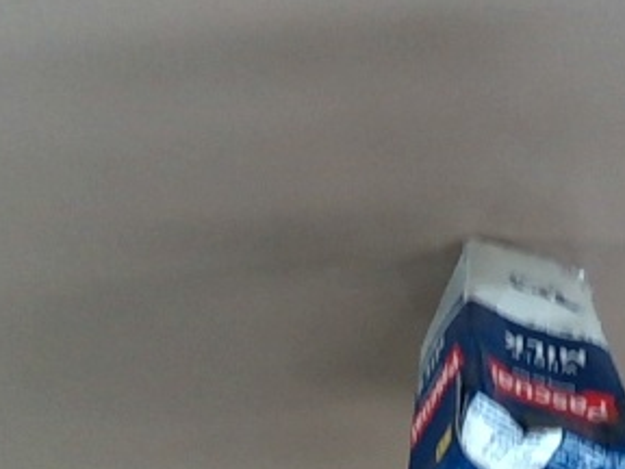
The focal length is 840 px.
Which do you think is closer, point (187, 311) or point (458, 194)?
point (458, 194)

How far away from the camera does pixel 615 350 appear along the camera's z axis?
0.477m

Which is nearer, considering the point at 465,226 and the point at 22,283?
the point at 465,226

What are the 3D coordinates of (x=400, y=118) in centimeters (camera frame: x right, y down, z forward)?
(4.9, -6.4, 46.1)

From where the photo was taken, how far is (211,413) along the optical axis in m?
0.557

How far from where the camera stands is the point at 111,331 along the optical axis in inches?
21.79

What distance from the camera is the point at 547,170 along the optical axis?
0.450 m

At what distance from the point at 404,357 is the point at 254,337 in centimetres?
9.4

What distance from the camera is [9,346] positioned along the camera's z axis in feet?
1.889

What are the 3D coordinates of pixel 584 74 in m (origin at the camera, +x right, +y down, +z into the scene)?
(0.143, -0.084, 0.428)

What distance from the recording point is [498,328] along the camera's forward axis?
35.7cm

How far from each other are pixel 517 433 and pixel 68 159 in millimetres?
336

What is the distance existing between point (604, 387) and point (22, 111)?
0.365 meters

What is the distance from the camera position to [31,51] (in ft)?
1.641

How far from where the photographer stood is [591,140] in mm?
439

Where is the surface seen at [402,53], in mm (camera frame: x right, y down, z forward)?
(49, -97, 448)

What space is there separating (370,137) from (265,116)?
60 millimetres

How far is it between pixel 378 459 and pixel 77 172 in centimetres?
25.6

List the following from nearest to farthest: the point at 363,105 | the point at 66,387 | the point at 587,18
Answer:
the point at 587,18 → the point at 363,105 → the point at 66,387

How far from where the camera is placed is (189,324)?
0.538m

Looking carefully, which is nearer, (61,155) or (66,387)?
(61,155)

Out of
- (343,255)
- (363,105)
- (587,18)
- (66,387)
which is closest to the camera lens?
(587,18)

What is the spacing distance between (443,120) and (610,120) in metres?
0.090
